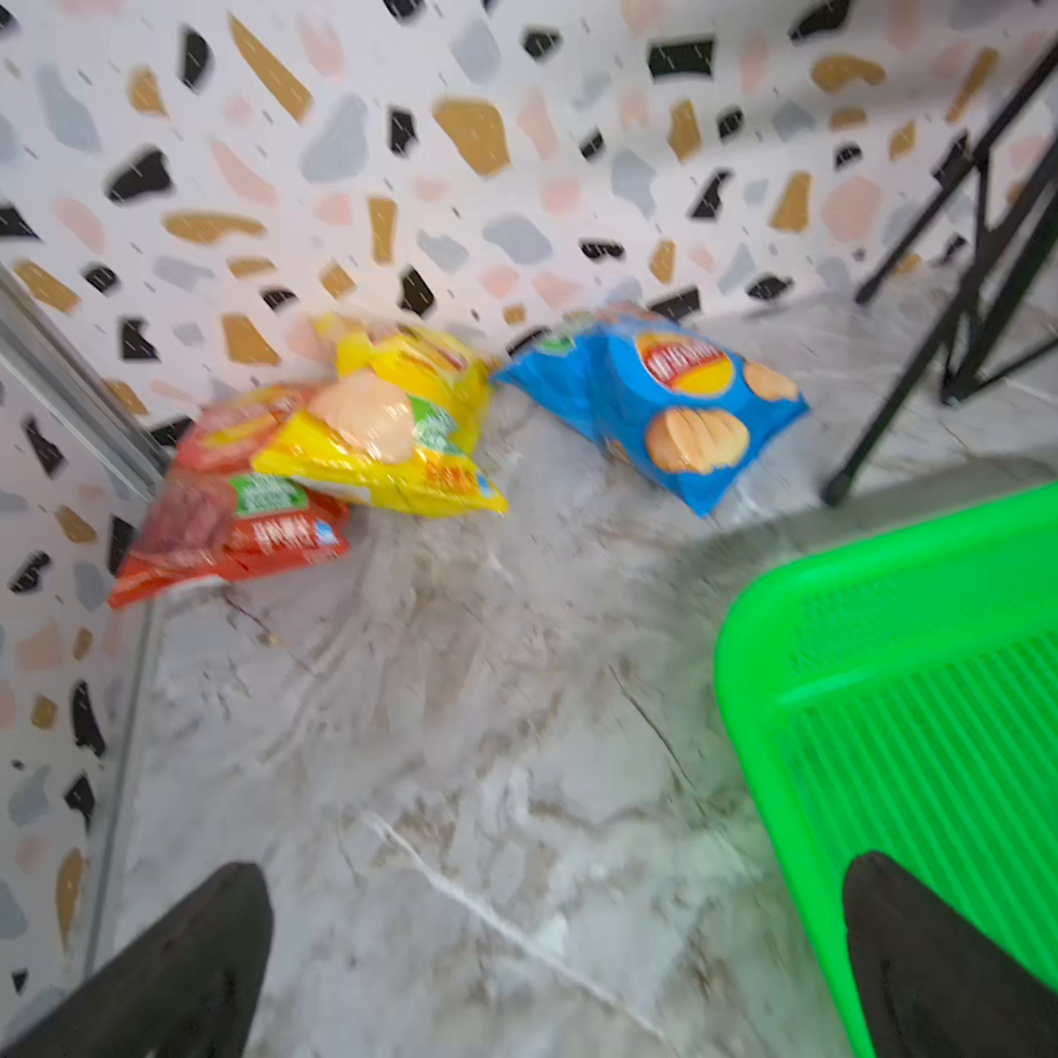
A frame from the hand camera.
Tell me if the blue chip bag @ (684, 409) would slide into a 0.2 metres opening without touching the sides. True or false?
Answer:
True.
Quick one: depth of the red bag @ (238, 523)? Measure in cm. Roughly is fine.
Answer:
39
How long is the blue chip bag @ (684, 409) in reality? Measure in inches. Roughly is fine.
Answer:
7
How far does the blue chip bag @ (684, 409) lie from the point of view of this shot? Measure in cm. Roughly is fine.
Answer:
40
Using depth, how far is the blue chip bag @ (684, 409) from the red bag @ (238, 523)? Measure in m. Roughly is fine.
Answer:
0.31
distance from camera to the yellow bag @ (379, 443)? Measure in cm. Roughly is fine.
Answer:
39
